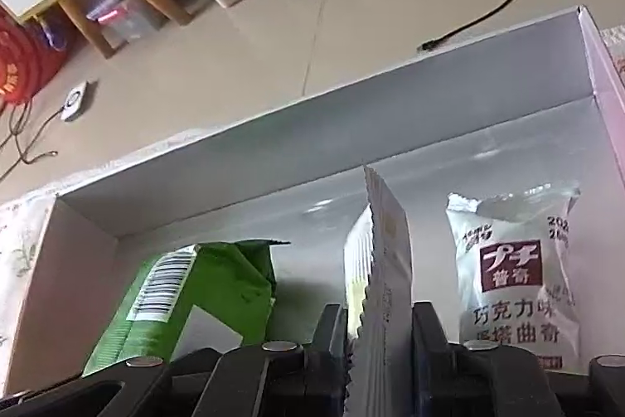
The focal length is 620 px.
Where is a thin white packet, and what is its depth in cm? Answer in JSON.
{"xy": [381, 261], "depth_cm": 12.0}
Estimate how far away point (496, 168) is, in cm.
22.7
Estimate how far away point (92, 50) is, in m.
1.269
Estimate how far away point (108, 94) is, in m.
1.121
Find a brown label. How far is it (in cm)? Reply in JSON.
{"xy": [514, 269], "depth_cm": 16.9}
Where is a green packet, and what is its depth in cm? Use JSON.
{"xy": [186, 294], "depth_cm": 19.0}
